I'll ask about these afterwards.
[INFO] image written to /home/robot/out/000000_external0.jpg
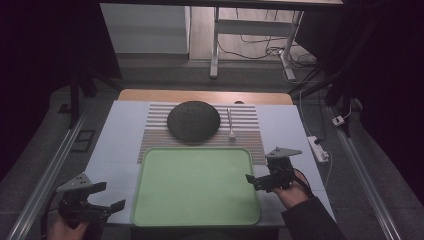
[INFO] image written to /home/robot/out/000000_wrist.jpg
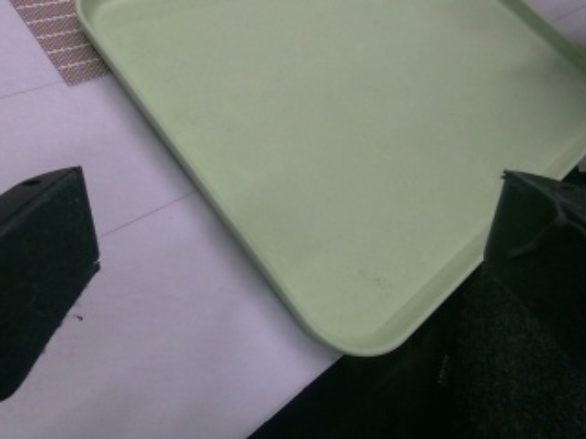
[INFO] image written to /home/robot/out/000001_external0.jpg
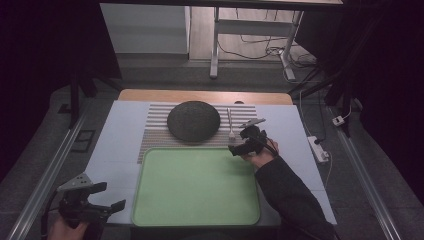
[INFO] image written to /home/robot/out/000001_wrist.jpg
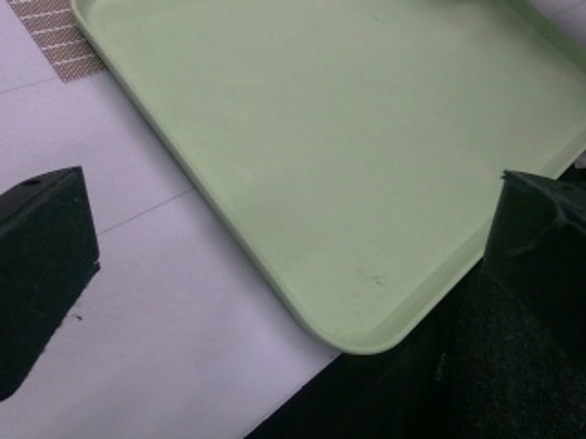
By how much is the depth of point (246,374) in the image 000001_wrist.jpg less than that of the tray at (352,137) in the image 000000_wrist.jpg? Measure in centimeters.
8.2
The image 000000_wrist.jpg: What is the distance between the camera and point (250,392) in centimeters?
16.3
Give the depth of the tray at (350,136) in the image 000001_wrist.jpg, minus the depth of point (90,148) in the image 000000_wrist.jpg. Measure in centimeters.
5.5
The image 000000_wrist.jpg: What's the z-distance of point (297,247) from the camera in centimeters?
19.8
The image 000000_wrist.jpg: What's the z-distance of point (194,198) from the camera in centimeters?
19.7
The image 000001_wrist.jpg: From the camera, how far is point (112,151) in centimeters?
19.2
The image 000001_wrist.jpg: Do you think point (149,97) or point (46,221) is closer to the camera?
point (46,221)
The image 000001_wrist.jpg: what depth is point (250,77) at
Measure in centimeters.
24.0
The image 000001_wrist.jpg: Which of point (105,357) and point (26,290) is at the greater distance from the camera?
point (105,357)
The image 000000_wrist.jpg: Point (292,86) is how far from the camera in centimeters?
25.1
